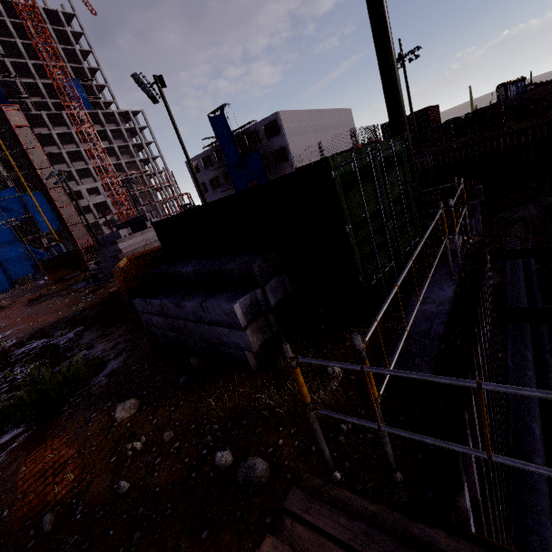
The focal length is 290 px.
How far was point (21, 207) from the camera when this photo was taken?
58531 millimetres

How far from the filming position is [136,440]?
3.94 meters

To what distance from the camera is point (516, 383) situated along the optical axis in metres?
9.13

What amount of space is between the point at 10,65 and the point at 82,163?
21.4 m

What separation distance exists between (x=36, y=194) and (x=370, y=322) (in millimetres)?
76775

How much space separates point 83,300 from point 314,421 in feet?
58.3

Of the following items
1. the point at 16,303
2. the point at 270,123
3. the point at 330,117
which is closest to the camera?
the point at 16,303

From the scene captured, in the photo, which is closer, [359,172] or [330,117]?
[359,172]

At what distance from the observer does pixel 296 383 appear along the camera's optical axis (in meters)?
2.27

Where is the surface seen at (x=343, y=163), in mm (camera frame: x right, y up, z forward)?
(916, 1502, 3865)

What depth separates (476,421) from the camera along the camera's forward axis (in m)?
3.28

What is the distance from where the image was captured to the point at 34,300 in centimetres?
2361

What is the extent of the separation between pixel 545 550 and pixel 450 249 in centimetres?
622

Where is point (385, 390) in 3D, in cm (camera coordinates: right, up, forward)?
(129, -134, 337)

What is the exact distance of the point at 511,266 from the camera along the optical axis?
15.6 meters

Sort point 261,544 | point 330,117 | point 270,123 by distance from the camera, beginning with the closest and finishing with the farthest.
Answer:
point 261,544, point 270,123, point 330,117

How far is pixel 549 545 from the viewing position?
572 cm

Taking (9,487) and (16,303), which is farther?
(16,303)

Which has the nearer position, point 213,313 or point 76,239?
point 213,313

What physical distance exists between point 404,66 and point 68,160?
230 ft

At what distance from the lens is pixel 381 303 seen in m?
4.59

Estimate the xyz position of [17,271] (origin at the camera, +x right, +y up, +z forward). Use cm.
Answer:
(-4964, 82, 5712)

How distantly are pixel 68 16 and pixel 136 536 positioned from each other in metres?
109
